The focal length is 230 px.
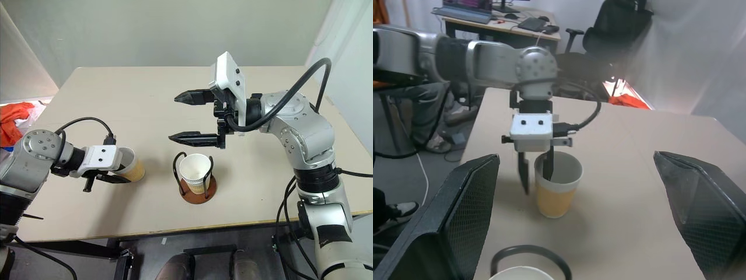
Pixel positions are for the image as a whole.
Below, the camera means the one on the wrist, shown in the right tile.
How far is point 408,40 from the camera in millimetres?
290

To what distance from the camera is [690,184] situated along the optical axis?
0.077 meters

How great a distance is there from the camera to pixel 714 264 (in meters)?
0.067

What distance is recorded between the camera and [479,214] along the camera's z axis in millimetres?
76

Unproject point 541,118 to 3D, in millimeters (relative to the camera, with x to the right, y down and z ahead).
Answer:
(-20, -27, 293)

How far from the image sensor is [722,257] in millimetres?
64

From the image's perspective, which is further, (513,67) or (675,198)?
(513,67)

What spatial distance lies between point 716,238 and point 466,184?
76 mm

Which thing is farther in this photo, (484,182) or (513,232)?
(513,232)

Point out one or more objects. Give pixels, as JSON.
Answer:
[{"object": "desk", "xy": [490, 24]}, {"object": "black office chair", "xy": [618, 29]}]

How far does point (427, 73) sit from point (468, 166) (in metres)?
0.293

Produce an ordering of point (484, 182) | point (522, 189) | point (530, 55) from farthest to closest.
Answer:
point (522, 189)
point (530, 55)
point (484, 182)

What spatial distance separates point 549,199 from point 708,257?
0.281m

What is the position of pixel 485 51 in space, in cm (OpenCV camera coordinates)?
(-9.4, -11.6, 30.0)

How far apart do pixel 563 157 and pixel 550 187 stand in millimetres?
62

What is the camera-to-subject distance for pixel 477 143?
0.471 meters

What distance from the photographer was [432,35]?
301 millimetres

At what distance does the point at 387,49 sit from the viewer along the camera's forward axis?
28.2 cm
